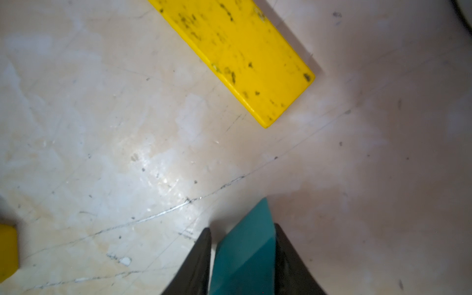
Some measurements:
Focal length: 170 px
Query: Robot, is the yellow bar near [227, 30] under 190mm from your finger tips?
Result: yes
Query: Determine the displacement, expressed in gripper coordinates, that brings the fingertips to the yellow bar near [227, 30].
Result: 5mm to the left / 98mm up / 22mm forward
